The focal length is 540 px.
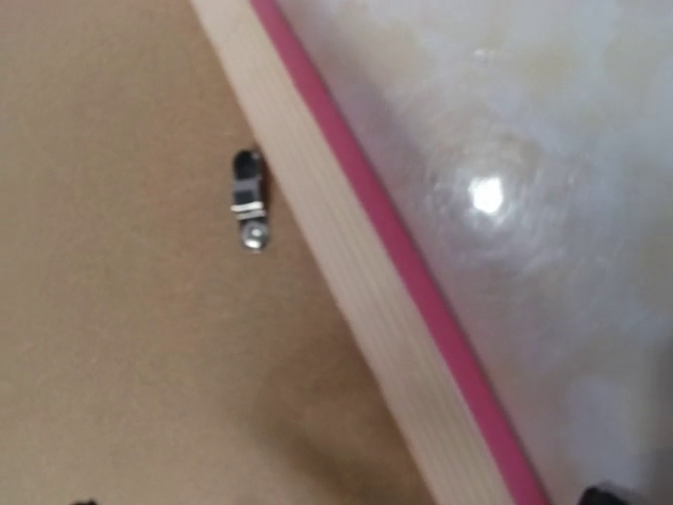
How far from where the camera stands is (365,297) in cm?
11.5

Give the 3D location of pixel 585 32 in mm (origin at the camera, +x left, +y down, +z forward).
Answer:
(-54, -47, 104)

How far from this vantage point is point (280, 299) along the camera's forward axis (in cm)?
13.7

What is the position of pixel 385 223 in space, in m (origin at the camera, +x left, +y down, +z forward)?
(-0.012, -0.007, 0.118)

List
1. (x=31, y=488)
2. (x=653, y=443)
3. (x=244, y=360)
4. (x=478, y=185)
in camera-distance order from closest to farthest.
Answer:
(x=653, y=443) → (x=478, y=185) → (x=244, y=360) → (x=31, y=488)

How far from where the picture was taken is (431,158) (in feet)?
0.390

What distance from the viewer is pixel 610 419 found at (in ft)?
0.320

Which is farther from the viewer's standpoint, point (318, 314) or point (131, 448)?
point (131, 448)

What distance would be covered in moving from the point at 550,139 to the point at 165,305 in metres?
0.112

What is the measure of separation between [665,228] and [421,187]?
52 mm

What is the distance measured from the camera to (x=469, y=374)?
0.354 ft

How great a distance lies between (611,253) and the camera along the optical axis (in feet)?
0.326

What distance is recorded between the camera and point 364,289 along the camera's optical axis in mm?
115

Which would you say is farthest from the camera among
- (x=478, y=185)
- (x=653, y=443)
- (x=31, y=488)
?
(x=31, y=488)

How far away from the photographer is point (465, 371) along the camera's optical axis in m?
0.107

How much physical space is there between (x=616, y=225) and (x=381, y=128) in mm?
57

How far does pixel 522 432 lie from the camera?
0.106m

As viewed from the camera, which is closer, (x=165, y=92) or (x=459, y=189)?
(x=459, y=189)

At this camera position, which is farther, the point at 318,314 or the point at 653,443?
the point at 318,314

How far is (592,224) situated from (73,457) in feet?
0.569

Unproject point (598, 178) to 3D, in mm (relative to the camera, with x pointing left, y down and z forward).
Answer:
(-54, -15, 101)

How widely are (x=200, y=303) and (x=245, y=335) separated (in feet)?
0.057

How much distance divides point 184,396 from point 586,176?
0.387ft
